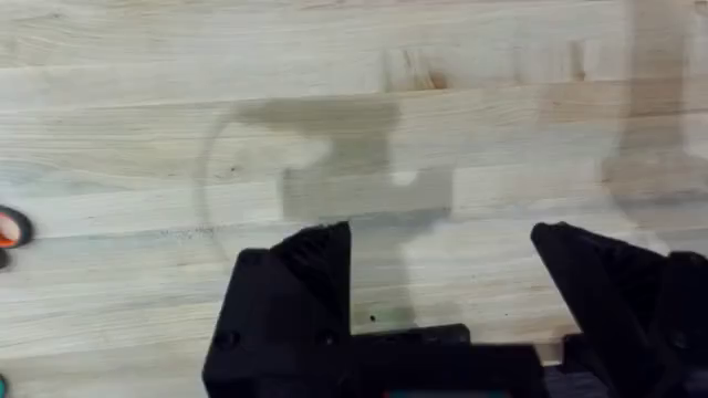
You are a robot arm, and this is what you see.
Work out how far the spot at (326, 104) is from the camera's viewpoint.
Roughly 45.5cm
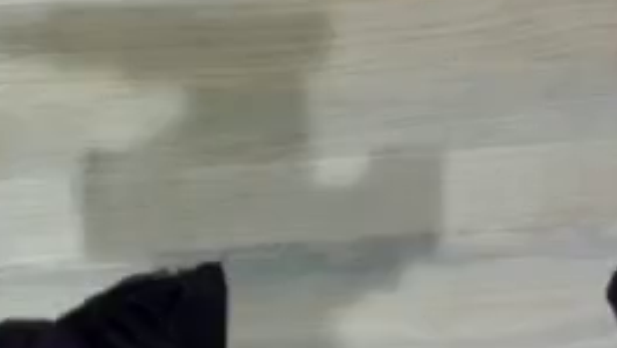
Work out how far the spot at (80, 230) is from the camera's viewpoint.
Roughly 45.7cm
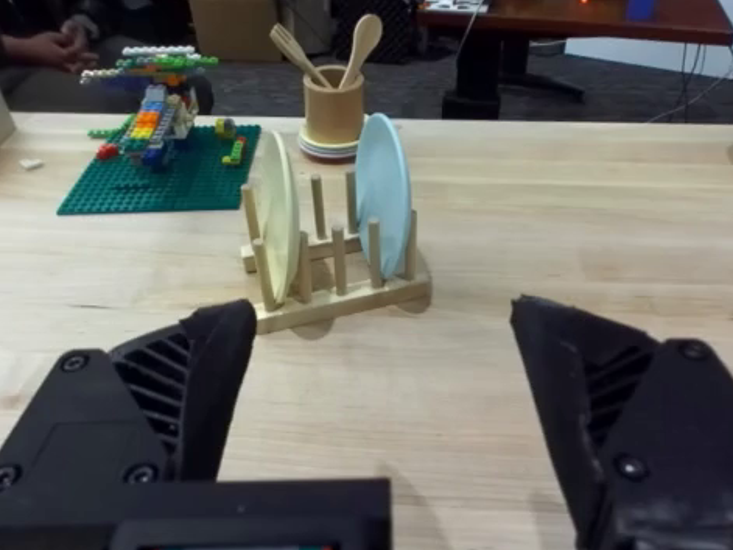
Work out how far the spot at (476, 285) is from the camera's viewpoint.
Roughly 42.5cm
